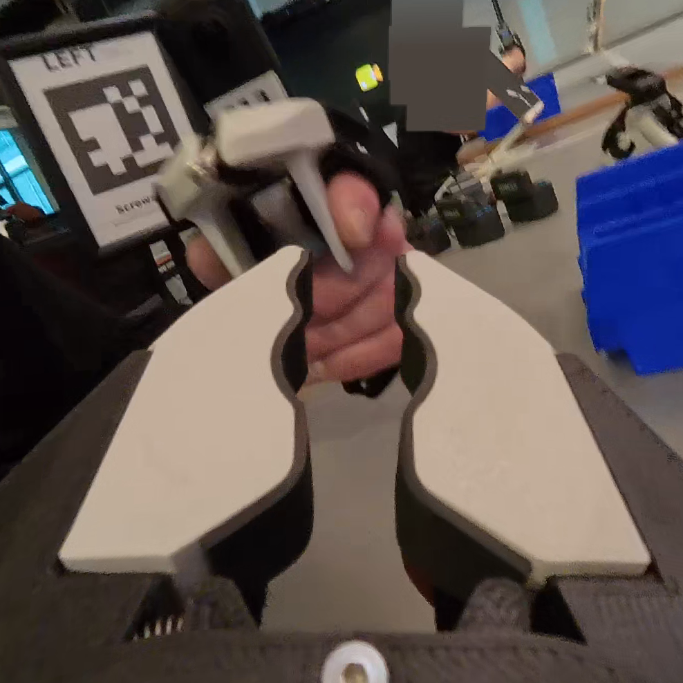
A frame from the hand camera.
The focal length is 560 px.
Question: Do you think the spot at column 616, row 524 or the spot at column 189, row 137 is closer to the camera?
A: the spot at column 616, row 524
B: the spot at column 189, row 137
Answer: A

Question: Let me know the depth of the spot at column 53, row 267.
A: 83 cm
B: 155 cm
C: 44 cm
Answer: B

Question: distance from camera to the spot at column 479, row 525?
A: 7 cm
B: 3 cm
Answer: A

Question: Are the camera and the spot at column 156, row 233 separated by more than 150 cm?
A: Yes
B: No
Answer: B

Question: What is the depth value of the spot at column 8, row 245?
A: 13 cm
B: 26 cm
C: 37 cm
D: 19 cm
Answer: C

